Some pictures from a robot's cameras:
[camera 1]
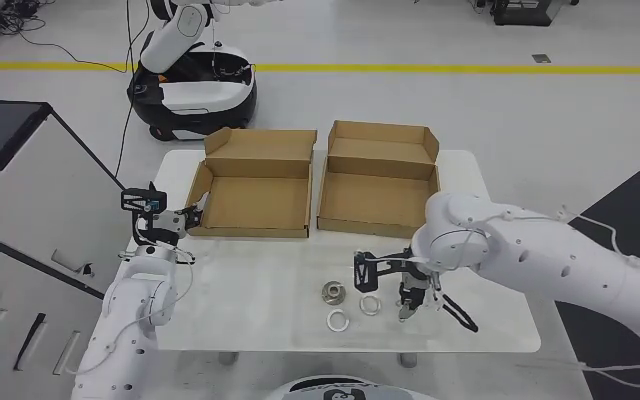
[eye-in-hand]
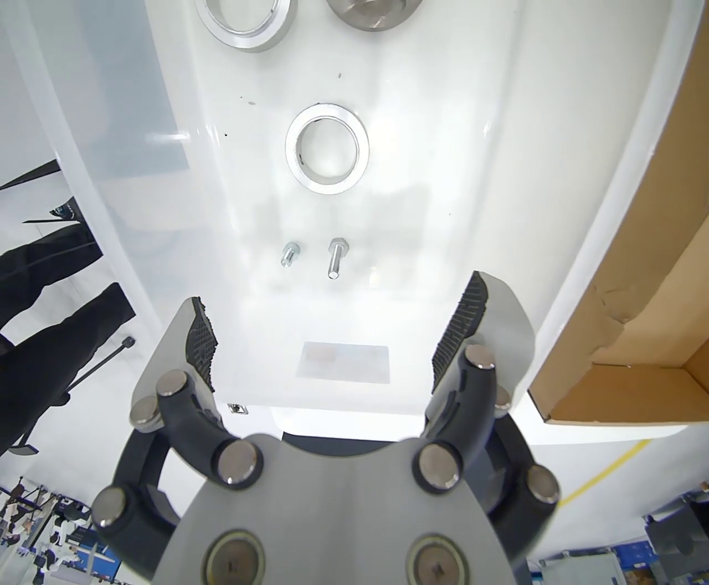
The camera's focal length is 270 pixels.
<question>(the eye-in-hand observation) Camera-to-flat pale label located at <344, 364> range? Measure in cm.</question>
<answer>17.8 cm</answer>
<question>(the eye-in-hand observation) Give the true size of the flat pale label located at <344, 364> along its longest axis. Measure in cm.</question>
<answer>6.0 cm</answer>
